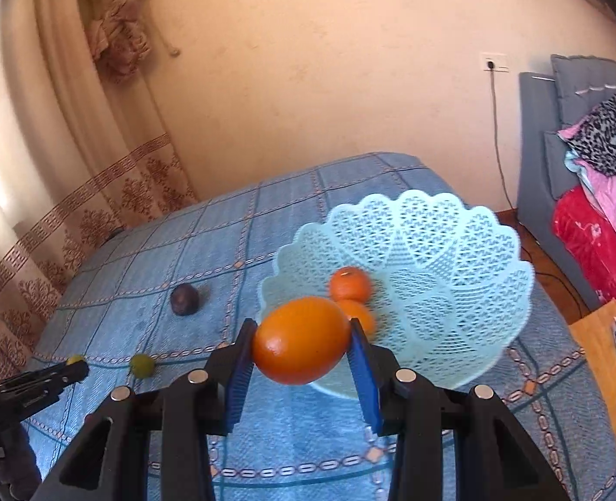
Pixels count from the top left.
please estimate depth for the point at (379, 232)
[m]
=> 0.280
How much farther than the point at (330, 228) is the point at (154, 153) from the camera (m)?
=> 0.700
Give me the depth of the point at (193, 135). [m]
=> 1.036
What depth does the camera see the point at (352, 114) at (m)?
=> 1.010
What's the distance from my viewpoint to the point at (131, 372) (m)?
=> 0.224
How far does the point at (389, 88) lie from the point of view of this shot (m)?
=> 0.932
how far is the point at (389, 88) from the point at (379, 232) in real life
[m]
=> 0.964
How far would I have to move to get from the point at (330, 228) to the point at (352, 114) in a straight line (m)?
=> 0.926
